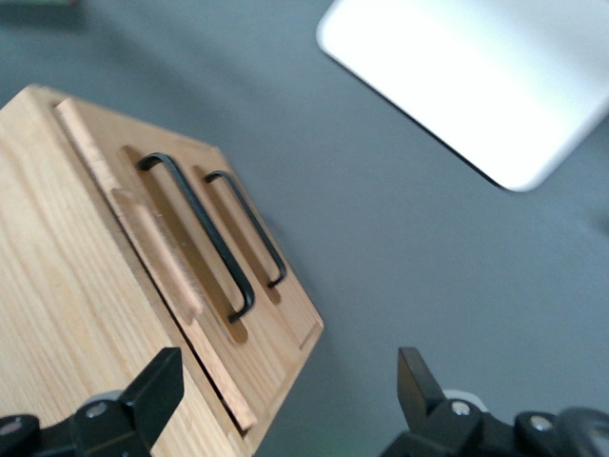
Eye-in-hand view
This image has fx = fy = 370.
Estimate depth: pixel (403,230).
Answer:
Roughly 0.551 m from the viewpoint.
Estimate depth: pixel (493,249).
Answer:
Roughly 0.526 m from the viewpoint.
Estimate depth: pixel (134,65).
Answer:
Roughly 0.625 m from the viewpoint.
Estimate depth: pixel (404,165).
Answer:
Roughly 0.544 m from the viewpoint.
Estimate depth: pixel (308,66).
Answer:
Roughly 0.563 m from the viewpoint.
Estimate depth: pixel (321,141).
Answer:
Roughly 0.567 m from the viewpoint.
